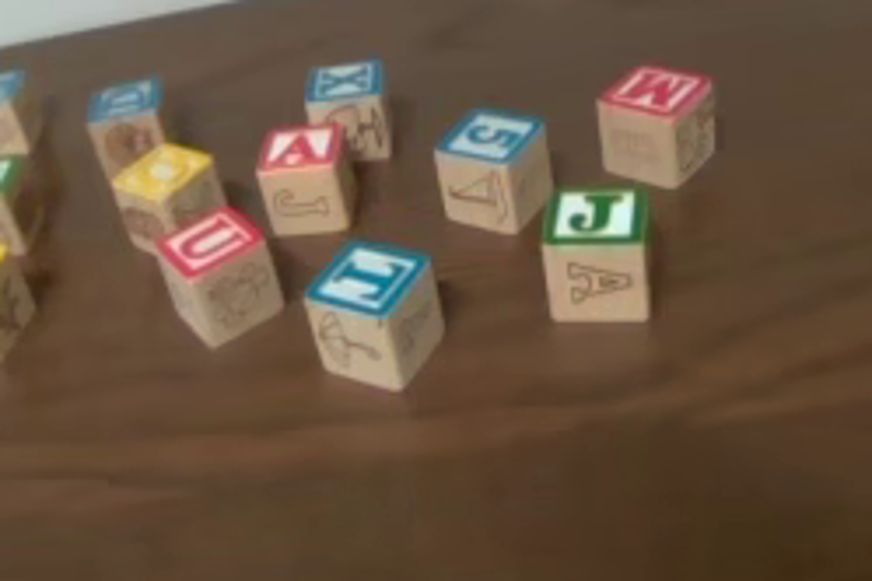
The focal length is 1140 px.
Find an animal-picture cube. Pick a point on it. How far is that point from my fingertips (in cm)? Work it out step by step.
Where the fingertips would meet: pixel (318, 576), depth ≈ 9.5 cm
Animal-picture cube: pixel (376, 299), depth ≈ 33.7 cm
Ahead = object depth - fingertip depth = 33.7 - 9.5 = 24.2 cm
Right of the fingertips ≈ 1.7 cm
Down from the fingertips ≈ 0.7 cm
Distance = √(ahead² + right² + down²) = √(24.2² + 1.7² + 0.7²) = 24.3 cm
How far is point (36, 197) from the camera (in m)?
0.475
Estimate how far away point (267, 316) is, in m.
0.388
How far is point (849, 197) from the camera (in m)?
0.377
